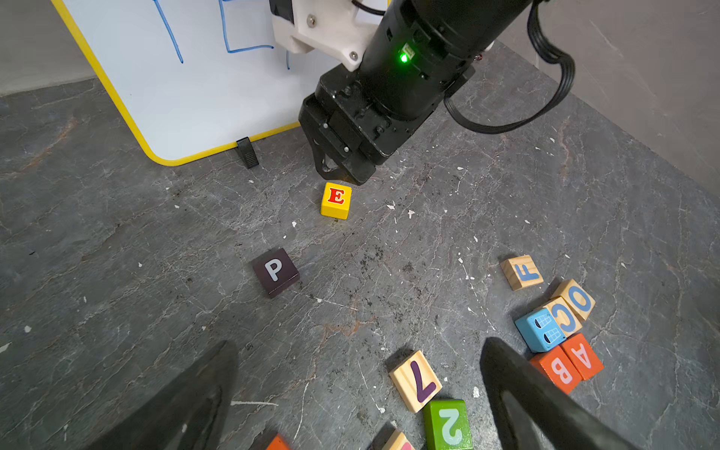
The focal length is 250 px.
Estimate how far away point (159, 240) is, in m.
0.229
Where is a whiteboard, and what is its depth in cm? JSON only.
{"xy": [216, 97], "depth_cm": 24.5}
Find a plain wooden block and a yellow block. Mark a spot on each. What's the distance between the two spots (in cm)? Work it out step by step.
Plain wooden block: at (521, 272), depth ≈ 26.5 cm
Yellow block: at (336, 197), depth ≈ 26.4 cm
Difference across the image ≈ 20.9 cm
Depth difference = 26.5 - 26.4 = 0.1 cm
Total distance = sqrt(difference across the image^2 + depth difference^2) = sqrt(20.9^2 + 0.1^2) = 20.9 cm
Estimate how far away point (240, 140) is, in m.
0.266
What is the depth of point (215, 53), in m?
0.229
